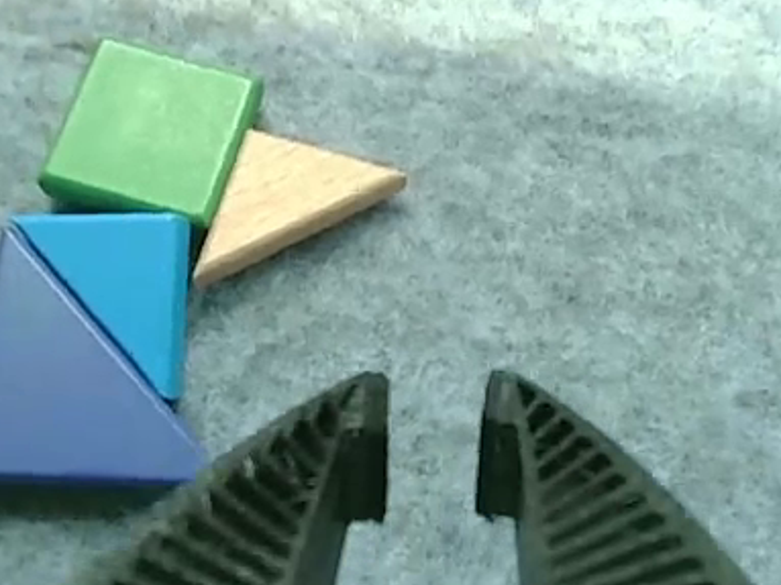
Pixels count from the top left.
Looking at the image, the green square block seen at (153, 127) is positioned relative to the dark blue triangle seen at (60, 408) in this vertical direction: up.
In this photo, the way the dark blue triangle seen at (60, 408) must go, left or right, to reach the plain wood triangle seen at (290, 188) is right.
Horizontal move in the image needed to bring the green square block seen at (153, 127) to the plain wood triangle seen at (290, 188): right.
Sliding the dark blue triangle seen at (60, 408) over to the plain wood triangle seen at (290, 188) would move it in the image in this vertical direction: up.
